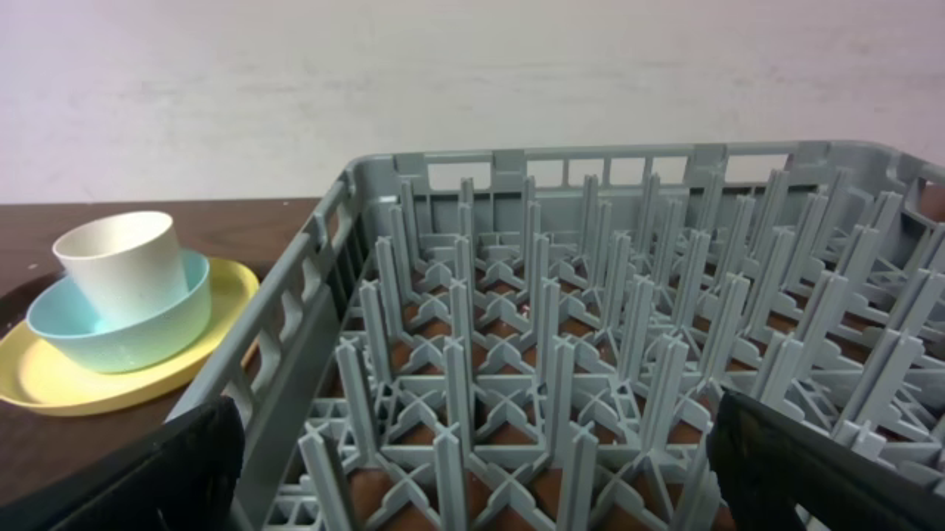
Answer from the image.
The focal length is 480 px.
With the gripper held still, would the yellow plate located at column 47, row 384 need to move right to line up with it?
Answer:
yes
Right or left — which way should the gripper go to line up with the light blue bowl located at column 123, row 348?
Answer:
left
